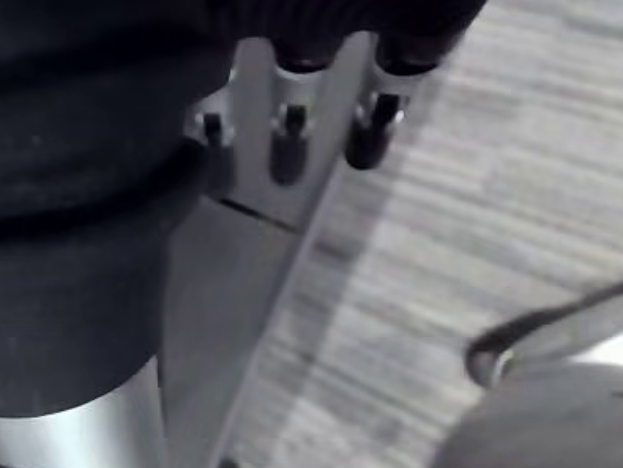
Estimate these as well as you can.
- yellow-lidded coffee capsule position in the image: Not found.
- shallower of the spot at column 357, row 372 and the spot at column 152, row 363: The spot at column 152, row 363.
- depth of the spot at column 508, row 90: 26.2 inches.
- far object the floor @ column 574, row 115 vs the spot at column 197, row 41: The floor @ column 574, row 115.
